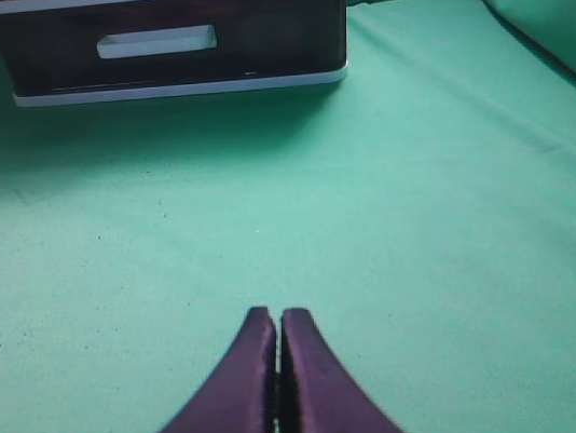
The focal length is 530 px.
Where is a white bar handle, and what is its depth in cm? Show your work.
Pixel: (193, 38)
Edge pixels: (97, 48), (215, 36)
Size in the image = sqrt((215 - 97)^2 + (48 - 36)^2) = 119 px
Real size ≈ 10.1 cm
Distance from the camera = focal length * real size / size in the image = 530 * 10.1 / 119 = 45.0 cm
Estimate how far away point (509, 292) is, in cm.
27.5
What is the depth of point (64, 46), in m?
0.487
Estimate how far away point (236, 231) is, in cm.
33.9
